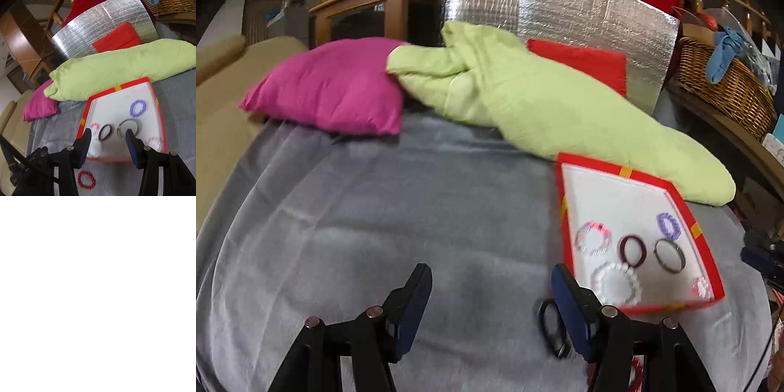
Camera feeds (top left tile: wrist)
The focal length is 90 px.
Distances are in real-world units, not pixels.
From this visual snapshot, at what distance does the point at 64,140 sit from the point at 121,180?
300mm

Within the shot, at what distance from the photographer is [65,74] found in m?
0.47

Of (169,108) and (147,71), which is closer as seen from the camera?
(169,108)

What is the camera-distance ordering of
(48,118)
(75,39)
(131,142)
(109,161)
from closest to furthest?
(131,142) < (109,161) < (48,118) < (75,39)

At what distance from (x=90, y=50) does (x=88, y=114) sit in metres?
0.74

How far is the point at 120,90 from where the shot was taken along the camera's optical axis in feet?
1.16

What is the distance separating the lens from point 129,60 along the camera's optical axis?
1.005 ft

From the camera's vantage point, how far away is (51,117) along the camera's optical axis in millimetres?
646

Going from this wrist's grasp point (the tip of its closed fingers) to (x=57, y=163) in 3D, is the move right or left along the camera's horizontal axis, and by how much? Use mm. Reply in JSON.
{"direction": "left", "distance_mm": 54}

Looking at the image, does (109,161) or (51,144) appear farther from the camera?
(51,144)

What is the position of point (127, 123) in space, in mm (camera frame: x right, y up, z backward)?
(82, -70, -239)

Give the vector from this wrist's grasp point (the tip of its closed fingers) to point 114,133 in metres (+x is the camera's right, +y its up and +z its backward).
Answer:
(0.031, -0.053, -0.119)

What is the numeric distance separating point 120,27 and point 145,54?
0.57m

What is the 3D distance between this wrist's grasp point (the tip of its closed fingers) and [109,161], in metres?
0.10

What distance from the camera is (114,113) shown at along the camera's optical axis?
0.984 feet

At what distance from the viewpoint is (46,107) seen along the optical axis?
1.822 ft

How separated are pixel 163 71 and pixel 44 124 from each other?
2.580ft

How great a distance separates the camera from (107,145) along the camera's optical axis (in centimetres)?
22.9

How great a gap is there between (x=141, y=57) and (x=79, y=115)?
1.187ft

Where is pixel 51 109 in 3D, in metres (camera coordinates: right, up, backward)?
(-0.308, -0.067, -0.554)

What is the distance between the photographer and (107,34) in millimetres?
696

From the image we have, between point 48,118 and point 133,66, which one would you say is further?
point 48,118

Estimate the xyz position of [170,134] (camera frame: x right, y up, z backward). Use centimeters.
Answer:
(16.2, -8.0, -15.1)

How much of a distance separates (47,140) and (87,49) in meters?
0.87

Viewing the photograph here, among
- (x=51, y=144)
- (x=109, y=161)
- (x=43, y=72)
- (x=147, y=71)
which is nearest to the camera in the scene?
(x=109, y=161)

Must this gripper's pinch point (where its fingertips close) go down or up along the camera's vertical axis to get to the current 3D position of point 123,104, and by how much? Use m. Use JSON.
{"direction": "up", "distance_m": 0.028}

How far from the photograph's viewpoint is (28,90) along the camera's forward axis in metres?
0.95
